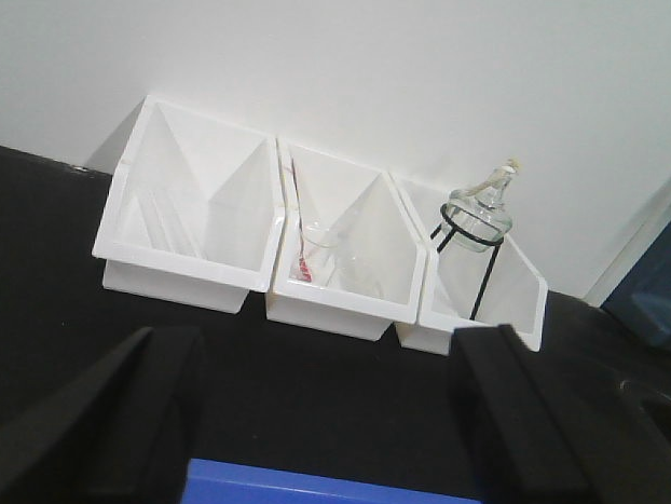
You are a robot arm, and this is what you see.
Checking the bins @ (121, 223) against the surface at (177, 335), the farther from the camera turns out to be the bins @ (121, 223).
Seen from the camera, the surface at (633, 77) lies at a depth of twenty-seven inches.
From the viewpoint of this photo, the surface at (229, 408) is seventeen inches away.
The surface at (437, 113) lies at a distance from the surface at (123, 94) of about fifteen inches.
The camera depth at the surface at (123, 94) is twenty-three inches.
Going straight from the surface at (633, 77) to the bins @ (121, 223) covers twenty-five inches.
In camera coordinates, the surface at (437, 113) has a depth of twenty-six inches.
The surface at (555, 15) is at a depth of twenty-four inches.
